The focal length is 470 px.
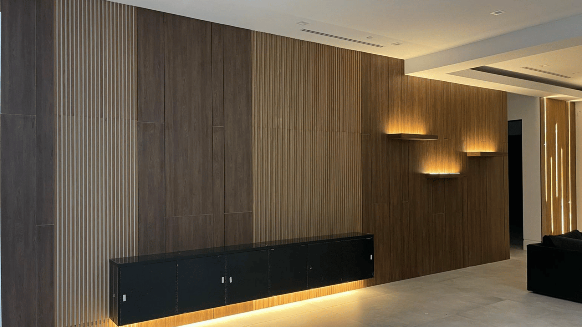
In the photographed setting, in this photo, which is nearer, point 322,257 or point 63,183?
point 63,183

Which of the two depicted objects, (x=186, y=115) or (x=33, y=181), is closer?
(x=33, y=181)

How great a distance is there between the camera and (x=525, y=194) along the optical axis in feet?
33.6

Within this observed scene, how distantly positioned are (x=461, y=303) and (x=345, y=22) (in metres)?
3.91

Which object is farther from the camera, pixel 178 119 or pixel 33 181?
pixel 178 119

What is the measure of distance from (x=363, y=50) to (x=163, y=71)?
3074mm

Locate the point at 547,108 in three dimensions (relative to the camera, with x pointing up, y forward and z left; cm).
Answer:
(119, 1011, -557)

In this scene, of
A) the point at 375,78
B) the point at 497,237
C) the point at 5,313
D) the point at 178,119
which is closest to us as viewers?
the point at 5,313

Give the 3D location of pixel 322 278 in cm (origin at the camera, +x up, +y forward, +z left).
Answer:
(-148, 602, -41)

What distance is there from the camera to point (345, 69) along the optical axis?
6861 millimetres

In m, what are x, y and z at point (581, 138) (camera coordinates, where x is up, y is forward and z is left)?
(0.58, 10.65, -6.65)

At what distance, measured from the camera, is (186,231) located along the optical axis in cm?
535

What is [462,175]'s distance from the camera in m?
8.02

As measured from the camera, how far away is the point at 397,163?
7.43 meters

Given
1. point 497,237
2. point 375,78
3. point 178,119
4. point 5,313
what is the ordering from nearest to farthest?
point 5,313 → point 178,119 → point 375,78 → point 497,237

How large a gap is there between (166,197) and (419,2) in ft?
11.4

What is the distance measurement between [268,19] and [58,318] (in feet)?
12.7

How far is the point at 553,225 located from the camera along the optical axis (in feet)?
33.4

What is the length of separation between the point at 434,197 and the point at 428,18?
3444mm

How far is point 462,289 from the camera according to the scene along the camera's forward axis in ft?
22.4

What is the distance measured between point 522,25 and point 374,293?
4050 mm

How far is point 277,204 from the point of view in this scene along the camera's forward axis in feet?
20.1

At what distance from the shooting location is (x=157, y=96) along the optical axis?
5.20 m
